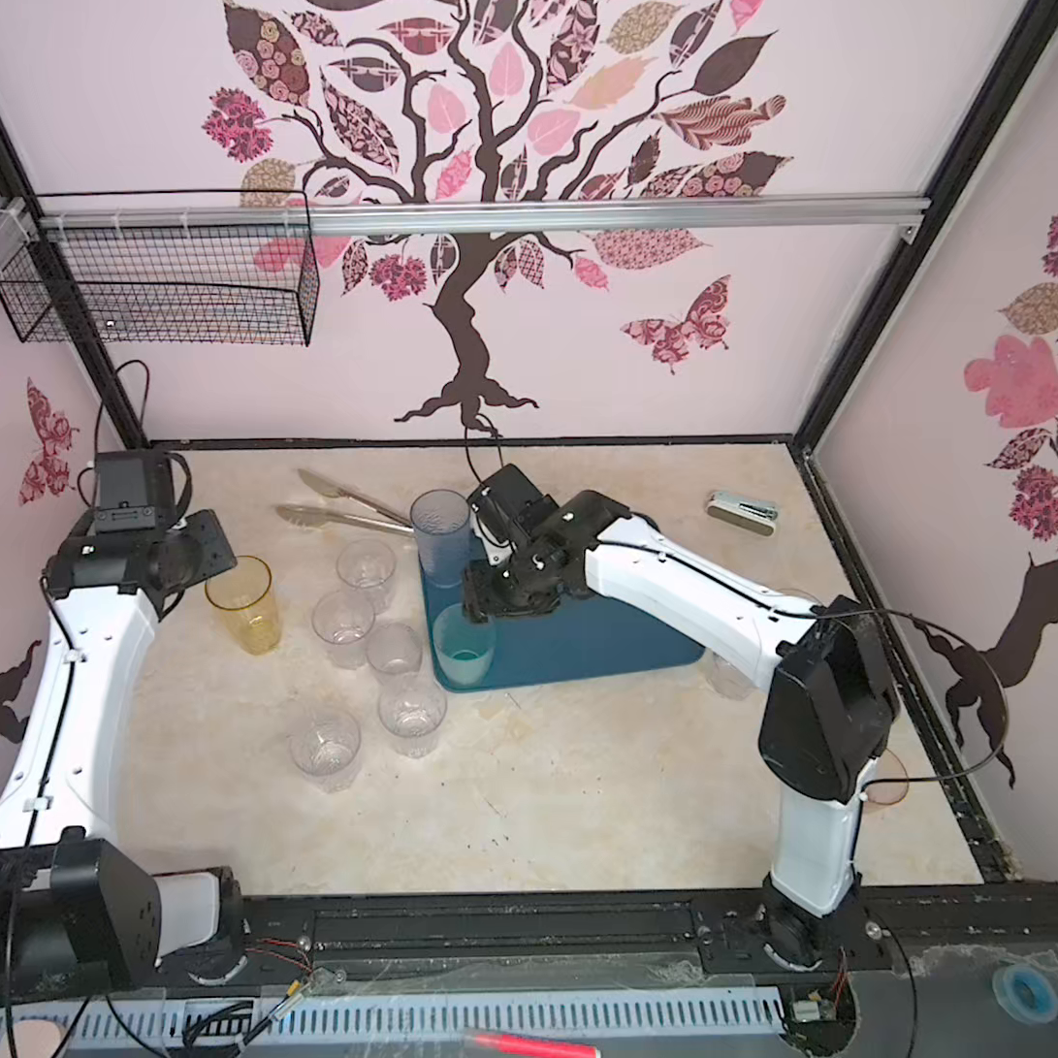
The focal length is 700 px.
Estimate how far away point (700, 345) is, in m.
1.159
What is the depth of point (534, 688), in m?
0.945
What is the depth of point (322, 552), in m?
1.100
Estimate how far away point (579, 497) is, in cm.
65.5
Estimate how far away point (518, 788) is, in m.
0.869
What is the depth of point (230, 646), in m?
0.976
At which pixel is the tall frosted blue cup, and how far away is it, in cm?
(441, 517), 101.2 cm
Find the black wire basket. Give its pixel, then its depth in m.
(242, 286), 0.817 m
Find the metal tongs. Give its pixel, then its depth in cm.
(353, 508), 113.7 cm
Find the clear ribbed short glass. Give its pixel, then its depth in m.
(325, 744), 0.886 m
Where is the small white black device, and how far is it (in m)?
(759, 517), 1.109 m
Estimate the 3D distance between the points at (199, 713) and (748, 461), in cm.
95.8
